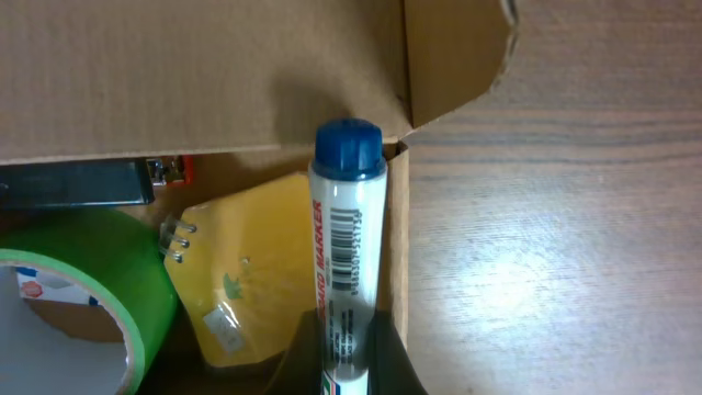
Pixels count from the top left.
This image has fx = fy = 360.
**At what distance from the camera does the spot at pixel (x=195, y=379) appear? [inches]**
7.0

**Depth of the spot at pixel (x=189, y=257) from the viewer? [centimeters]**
16.4

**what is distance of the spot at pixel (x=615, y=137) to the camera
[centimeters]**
18.8

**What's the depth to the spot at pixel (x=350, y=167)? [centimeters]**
7.0

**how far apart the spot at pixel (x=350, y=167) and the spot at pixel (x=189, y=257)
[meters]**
0.125

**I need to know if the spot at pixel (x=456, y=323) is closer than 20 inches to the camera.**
Yes.

